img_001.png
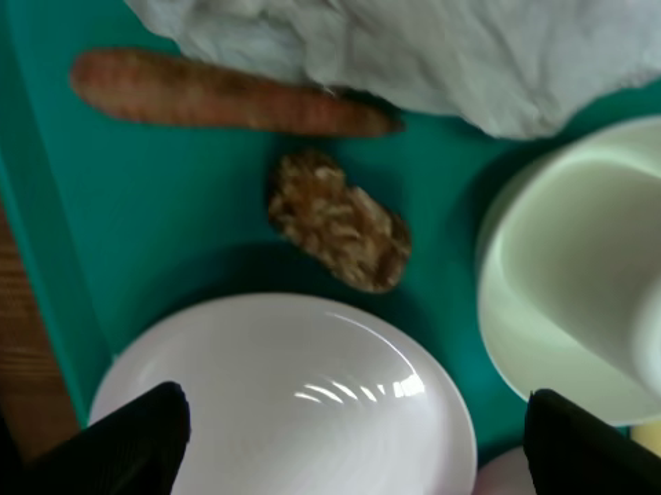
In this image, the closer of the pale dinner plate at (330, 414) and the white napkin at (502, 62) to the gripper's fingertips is the white napkin.
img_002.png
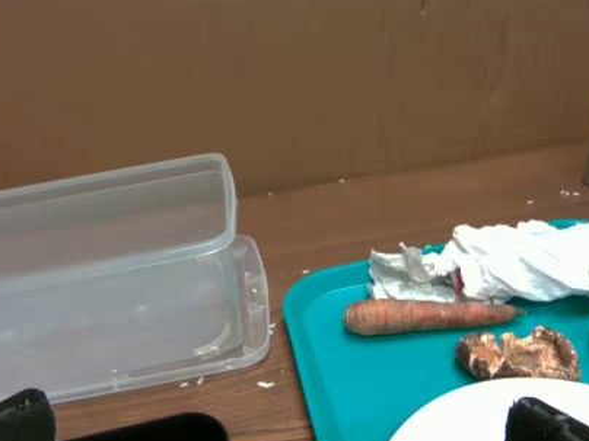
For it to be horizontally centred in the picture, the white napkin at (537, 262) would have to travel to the left.
